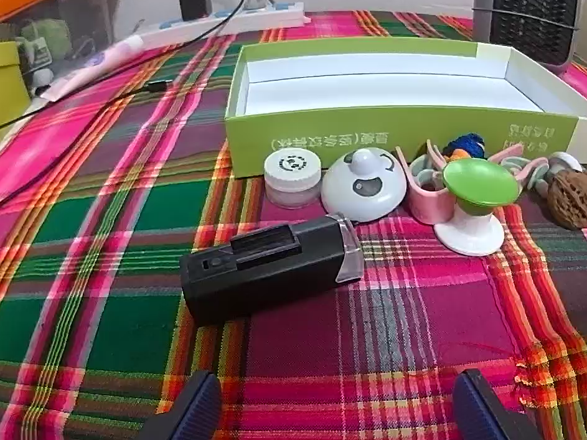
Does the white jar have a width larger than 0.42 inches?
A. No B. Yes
B.
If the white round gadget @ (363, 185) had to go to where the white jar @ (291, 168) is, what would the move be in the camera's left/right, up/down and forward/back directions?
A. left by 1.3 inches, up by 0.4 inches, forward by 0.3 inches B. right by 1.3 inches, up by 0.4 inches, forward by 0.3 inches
A.
